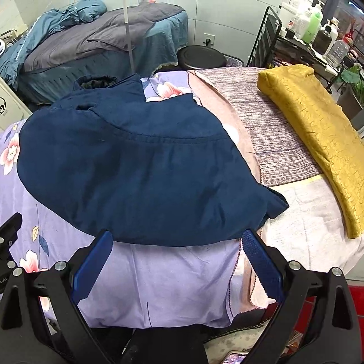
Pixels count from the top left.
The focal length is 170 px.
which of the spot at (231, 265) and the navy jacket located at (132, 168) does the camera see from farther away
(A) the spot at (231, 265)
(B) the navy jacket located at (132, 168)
(A) the spot at (231, 265)
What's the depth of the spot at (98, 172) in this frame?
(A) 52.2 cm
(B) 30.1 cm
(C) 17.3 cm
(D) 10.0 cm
(C) 17.3 cm
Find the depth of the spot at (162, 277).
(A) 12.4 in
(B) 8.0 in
(A) 12.4 in
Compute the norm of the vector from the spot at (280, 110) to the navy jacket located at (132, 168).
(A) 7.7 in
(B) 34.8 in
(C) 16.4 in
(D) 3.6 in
(C) 16.4 in
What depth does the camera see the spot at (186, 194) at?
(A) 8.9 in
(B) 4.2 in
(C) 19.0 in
(A) 8.9 in
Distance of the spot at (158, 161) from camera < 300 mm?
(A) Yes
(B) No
(A) Yes
